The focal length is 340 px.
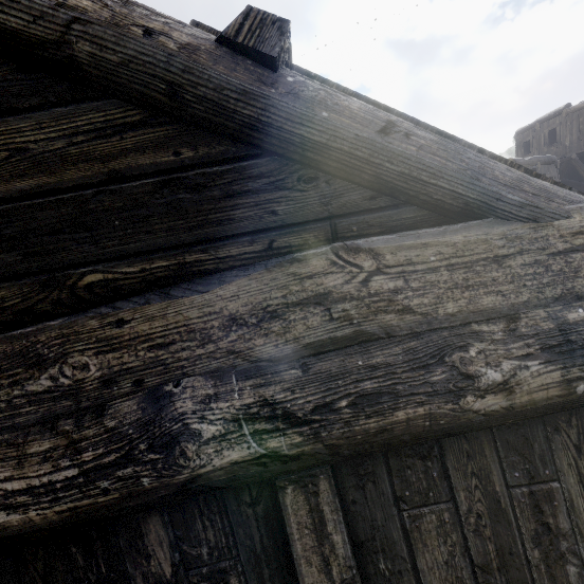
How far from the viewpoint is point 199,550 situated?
1.42 m

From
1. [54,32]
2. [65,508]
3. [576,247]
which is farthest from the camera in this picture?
[576,247]

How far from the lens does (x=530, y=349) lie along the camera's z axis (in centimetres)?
131

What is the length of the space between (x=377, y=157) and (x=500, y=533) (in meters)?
1.68

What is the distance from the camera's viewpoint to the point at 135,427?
1.31 meters

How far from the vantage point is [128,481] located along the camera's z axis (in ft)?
4.16

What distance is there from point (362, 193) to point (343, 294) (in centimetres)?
44

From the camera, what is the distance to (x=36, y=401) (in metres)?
1.40

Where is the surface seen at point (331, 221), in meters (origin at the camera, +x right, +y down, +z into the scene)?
(0.17, -0.30, 1.44)

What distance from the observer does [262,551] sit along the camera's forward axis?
1.42m

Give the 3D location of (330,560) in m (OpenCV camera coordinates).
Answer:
(0.16, 1.08, 1.35)

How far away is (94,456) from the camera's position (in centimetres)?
128

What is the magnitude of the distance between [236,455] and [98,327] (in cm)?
75

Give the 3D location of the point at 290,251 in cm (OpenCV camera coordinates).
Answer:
(0, -18, 146)

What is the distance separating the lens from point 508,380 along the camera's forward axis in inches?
51.2

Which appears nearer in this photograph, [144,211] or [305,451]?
[305,451]

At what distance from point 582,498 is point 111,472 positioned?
77.3 inches

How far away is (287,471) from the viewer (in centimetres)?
136

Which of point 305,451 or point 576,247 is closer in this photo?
point 305,451

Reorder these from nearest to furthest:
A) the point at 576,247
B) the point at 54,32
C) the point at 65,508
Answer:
the point at 54,32 → the point at 65,508 → the point at 576,247

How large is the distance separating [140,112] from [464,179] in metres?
1.30

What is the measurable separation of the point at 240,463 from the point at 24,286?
1153 millimetres

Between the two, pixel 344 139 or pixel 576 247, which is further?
pixel 576 247
